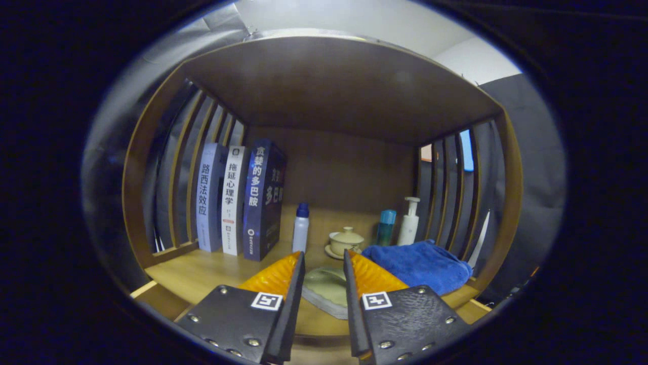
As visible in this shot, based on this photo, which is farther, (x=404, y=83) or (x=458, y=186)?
(x=458, y=186)

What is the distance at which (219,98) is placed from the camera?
0.251 meters

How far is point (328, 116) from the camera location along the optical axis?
0.364m

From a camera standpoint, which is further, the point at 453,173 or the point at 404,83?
the point at 453,173

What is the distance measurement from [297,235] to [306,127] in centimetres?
33.2

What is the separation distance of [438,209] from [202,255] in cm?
54.3

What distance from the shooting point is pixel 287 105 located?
31.6 centimetres

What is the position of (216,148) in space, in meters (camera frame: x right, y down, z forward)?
(-0.215, -0.089, 0.258)

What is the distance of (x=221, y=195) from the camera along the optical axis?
0.956 feet

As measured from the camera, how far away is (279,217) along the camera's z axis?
0.418 meters

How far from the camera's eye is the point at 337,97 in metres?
0.272

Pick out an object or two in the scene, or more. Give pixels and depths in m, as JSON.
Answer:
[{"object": "worktop", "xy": [202, 274], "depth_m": 0.175}, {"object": "blue towel", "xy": [420, 263], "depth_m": 0.229}]

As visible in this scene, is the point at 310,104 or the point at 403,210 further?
the point at 403,210

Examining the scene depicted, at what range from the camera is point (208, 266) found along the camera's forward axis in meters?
0.205

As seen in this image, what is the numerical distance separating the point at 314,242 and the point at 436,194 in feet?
1.169

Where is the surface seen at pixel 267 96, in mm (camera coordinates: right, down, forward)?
(-124, -218, 272)

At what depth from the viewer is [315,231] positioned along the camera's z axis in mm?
443

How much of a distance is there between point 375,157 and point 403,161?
0.095 m
